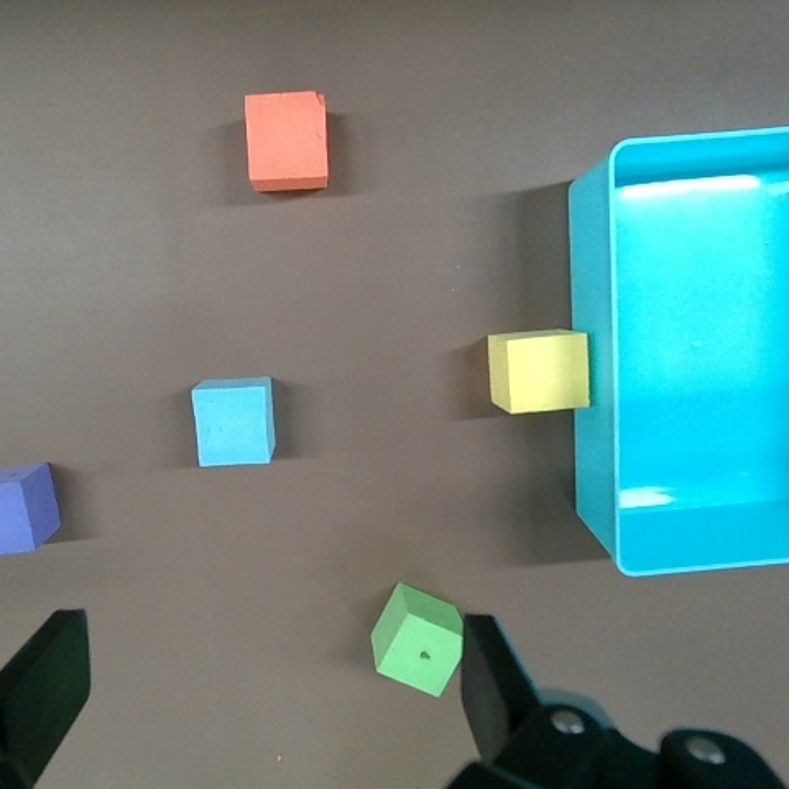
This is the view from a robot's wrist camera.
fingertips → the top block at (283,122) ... 40.6 centimeters.
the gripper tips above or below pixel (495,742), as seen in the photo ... Above.
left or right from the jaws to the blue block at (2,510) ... Left.
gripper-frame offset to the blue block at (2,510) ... Left 24.8 centimeters, then down 7.3 centimeters, then forward 34.9 centimeters.
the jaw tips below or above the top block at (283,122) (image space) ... Below.
